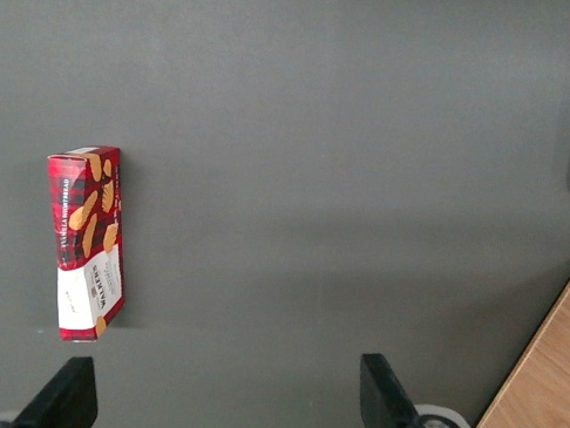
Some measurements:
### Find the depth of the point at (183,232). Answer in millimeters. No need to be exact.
Approximately 558 mm.

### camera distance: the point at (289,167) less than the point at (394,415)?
no

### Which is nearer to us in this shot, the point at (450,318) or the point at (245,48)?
The nearer one is the point at (245,48).

